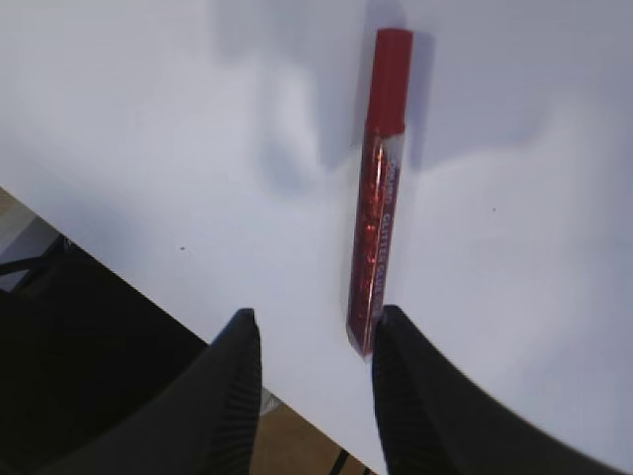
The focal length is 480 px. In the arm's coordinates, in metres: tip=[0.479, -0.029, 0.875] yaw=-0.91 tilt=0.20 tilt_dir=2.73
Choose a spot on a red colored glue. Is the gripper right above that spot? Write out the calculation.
Red colored glue: pixel (376, 197)
Going straight down, the gripper lands at: (346, 179)
Error right in the picture ≈ 0.013 m
Error up in the picture ≈ 0.000 m
Picture right, in the arm's axes = (cos(yaw), sin(yaw)) = (cos(-0.91), sin(-0.91)) = (0.614, -0.790)
Picture up, in the arm's axes = (-sin(yaw), cos(yaw)) = (0.790, 0.614)
Move = error right × picture right + error up × picture up = 0.013 × (0.614, -0.790) + 0.000 × (0.790, 0.614) = (0.008, -0.010) m
Goal = tip + move = (0.479, -0.029) + (0.008, -0.010) = (0.487, -0.039) m
Distance to move = √(0.008² + (-0.010)²) = 0.013 m
Lined up (within 0.02 m)? 0.013 < 0.02, so yes
